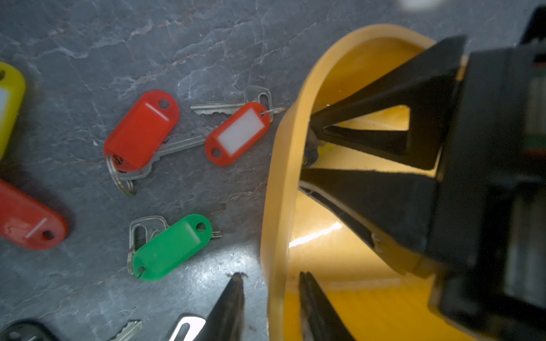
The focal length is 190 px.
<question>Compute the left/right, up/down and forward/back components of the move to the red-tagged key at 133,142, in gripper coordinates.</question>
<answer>7.8 centimeters left; 5.3 centimeters up; 4.1 centimeters forward</answer>
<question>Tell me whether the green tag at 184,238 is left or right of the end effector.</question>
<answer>left</answer>
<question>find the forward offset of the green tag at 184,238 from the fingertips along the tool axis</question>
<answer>2.6 centimeters</answer>
